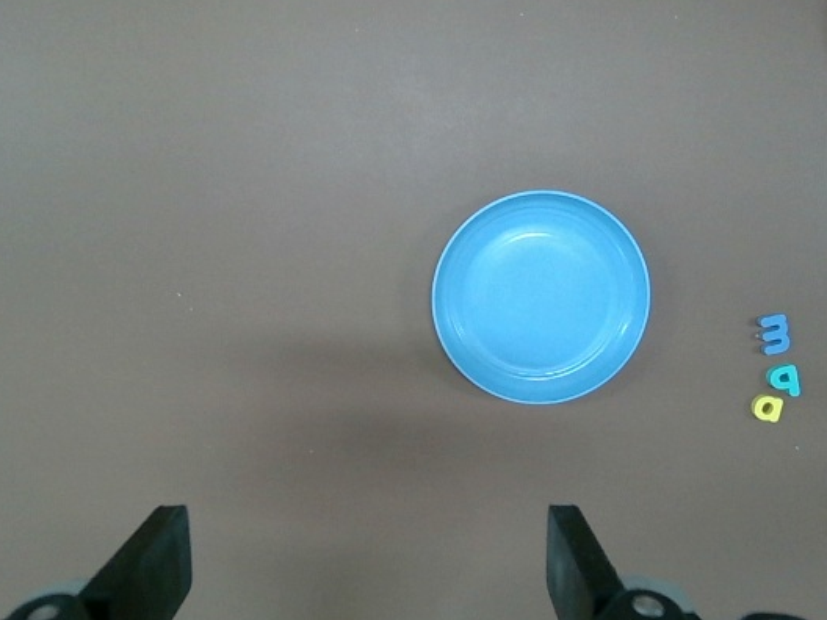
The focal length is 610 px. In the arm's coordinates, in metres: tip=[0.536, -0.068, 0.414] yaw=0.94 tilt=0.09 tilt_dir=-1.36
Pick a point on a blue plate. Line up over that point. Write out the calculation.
Blue plate: at (542, 296)
Going straight down, the gripper lands at: (425, 286)
Error right in the picture ≈ 0.109 m
Error up in the picture ≈ -0.009 m
Picture right, in the arm's axes = (cos(yaw), sin(yaw)) = (cos(0.94), sin(0.94)) = (0.590, 0.808)
Picture up, in the arm's axes = (-sin(yaw), cos(yaw)) = (-0.808, 0.590)
Move = error right · picture right + error up · picture up = 0.109 · (0.590, 0.808) + (-0.009) · (-0.808, 0.590) = (0.072, 0.083) m
New position = tip + move = (0.536, -0.068) + (0.072, 0.083) = (0.608, 0.015) m
Length of the move = √(0.072² + 0.083²) = 0.110 m
Lined up before the move (within 0.02 m)? 0.110 ≥ 0.02, so no
